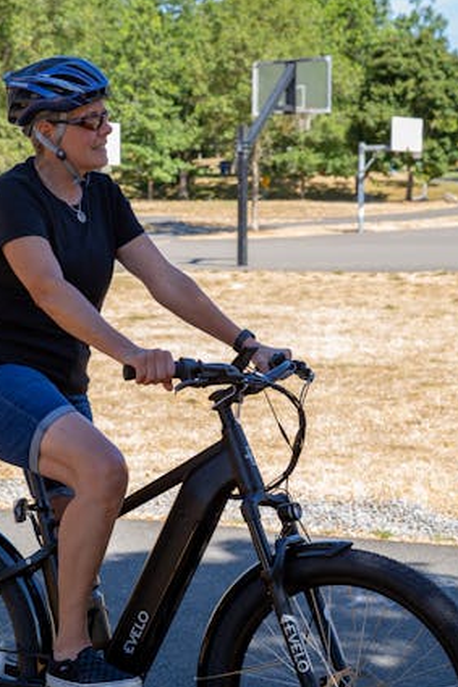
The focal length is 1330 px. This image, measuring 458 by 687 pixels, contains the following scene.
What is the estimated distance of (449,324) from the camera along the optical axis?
15521mm

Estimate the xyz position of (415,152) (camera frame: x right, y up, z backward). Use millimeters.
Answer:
(8185, 8407, -59363)

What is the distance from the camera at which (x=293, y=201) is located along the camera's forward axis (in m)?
60.8

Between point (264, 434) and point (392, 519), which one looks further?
point (264, 434)

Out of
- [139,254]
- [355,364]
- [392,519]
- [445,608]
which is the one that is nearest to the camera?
[445,608]

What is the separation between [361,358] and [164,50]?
4469cm

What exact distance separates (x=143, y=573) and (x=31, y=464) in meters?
0.38

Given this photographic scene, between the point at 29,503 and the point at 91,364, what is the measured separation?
28.8ft

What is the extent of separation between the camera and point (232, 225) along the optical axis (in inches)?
1741

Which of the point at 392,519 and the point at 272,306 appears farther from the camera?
the point at 272,306

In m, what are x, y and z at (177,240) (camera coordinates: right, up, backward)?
(-1.36, 2.72, -34.97)

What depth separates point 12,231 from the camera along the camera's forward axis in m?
3.12

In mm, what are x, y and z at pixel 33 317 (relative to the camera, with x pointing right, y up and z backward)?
(-494, 66, -3333)

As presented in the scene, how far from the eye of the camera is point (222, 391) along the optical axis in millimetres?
3076

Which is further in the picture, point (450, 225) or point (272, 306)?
point (450, 225)

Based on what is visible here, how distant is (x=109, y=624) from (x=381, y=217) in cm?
4573

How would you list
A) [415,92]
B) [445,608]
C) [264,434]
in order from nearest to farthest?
[445,608], [264,434], [415,92]

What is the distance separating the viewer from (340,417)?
9.50m

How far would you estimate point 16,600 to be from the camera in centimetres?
330

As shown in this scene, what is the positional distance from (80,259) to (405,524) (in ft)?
11.7

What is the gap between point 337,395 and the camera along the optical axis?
34.6ft

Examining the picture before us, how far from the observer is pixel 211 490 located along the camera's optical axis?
3093 mm

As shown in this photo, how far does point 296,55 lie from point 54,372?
39608mm
